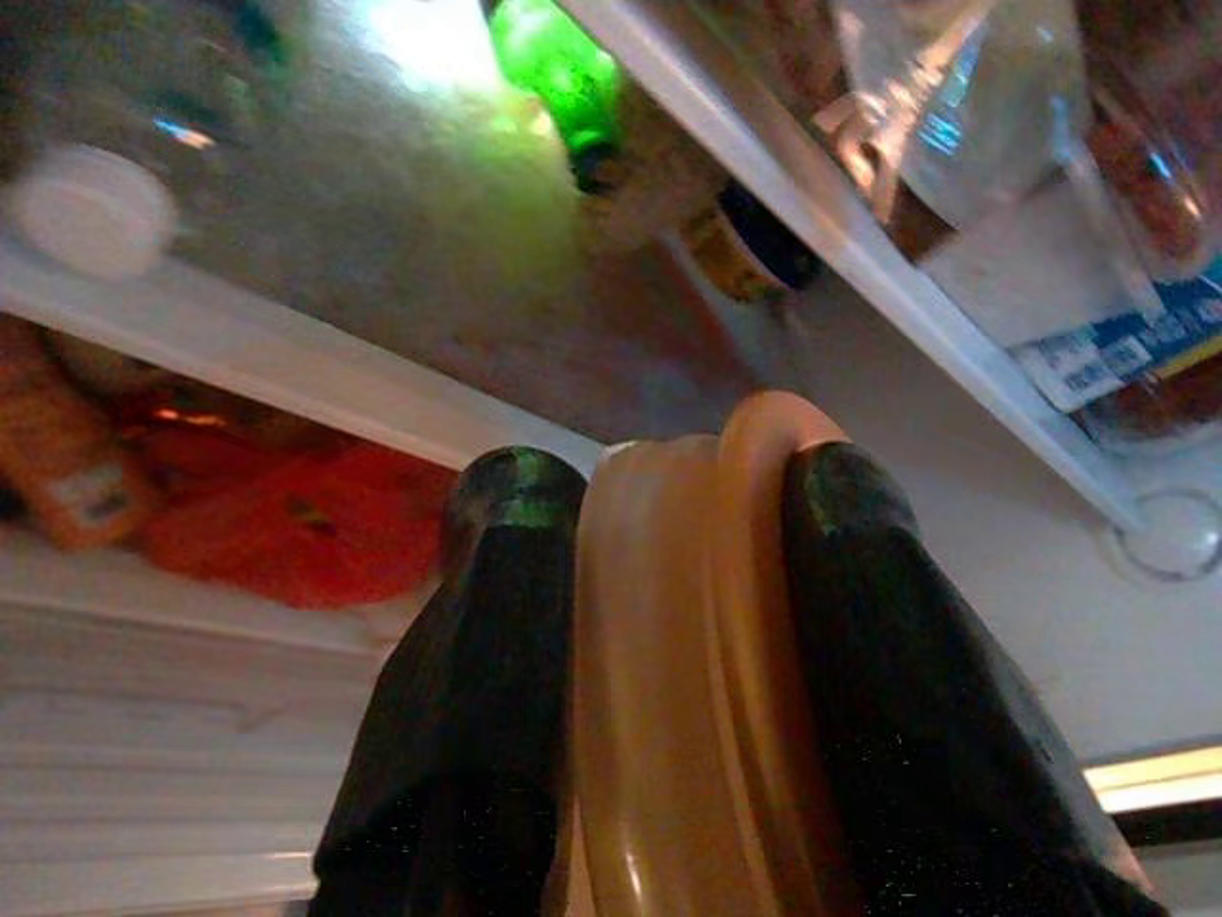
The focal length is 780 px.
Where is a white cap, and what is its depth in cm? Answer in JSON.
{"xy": [90, 209], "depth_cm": 18.7}
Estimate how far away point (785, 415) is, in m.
0.098
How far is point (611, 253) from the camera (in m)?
0.435
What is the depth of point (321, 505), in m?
0.383
